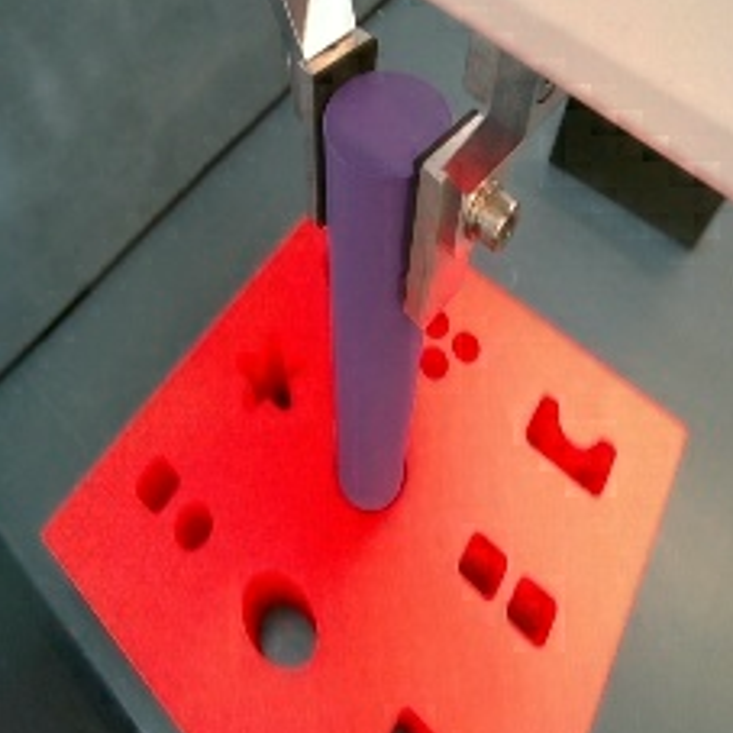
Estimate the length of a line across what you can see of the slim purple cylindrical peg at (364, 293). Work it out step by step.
Physical span ~ 13.9 cm
Endpoints: (340, 482), (393, 76)
Span in pixels = sqrt((393 - 340)**2 + (482 - 76)**2) = 409 px
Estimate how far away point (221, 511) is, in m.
0.240
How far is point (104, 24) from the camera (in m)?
0.350
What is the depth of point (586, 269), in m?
0.366
